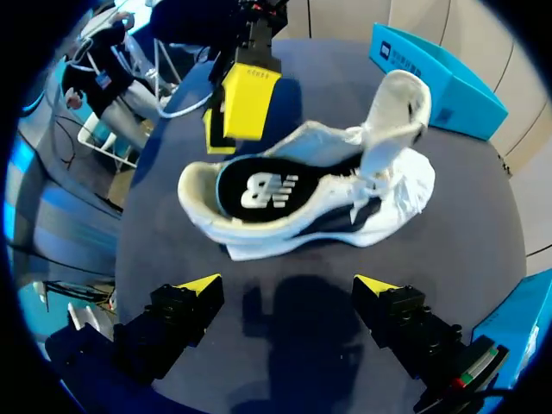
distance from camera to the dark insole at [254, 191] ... 6.2 inches
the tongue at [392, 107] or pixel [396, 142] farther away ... The tongue at [392, 107]
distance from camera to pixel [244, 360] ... 6.6 inches
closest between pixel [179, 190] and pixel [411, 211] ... Pixel [179, 190]
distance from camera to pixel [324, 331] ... 6.9 inches
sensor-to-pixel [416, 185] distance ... 6.4 inches
